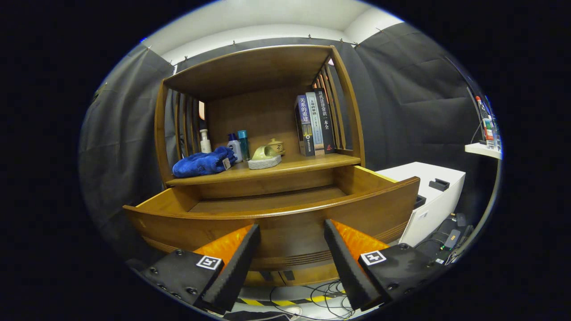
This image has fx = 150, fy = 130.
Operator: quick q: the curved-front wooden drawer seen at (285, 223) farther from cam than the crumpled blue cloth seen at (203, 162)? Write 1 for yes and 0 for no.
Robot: 0
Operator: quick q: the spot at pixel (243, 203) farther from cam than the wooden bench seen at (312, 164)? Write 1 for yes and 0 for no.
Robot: 1
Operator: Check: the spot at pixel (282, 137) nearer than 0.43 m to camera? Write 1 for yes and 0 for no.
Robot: 0
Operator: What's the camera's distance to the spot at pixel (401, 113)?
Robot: It's about 0.893 m away.
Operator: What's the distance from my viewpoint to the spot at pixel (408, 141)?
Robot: I'd estimate 0.929 m.
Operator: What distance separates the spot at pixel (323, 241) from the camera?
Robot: About 0.142 m.
